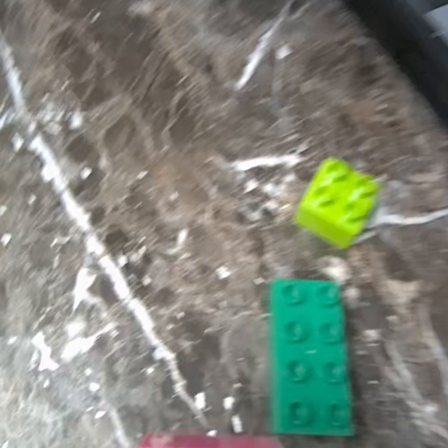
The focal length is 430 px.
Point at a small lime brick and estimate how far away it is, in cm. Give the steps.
Position in the image: (337, 203)
Endpoints: (320, 236), (355, 171)
Size in pixels = √((355 − 320)² + (236 − 171)²) = 74 px
True size ≈ 3.7 cm
Depth = focal length × true size ÷ size in pixels = 430 × 3.7 ÷ 74 = 21.5 cm
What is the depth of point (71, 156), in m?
0.245
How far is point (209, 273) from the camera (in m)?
0.223
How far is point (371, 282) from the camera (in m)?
0.225
